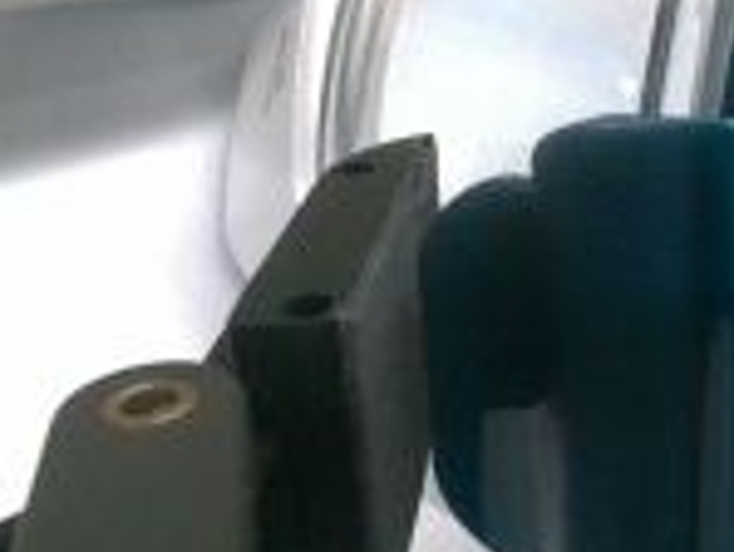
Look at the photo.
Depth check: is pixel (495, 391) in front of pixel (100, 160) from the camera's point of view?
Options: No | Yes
Yes
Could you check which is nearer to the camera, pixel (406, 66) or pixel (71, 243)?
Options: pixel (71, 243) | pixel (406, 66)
pixel (406, 66)
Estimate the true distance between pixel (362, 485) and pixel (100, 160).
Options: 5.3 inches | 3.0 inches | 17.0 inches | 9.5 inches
9.5 inches
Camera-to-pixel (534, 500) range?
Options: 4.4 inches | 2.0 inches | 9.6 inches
4.4 inches
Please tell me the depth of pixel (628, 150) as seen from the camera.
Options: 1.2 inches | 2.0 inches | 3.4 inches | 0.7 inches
3.4 inches
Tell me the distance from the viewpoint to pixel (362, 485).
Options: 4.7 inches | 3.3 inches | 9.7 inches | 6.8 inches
3.3 inches
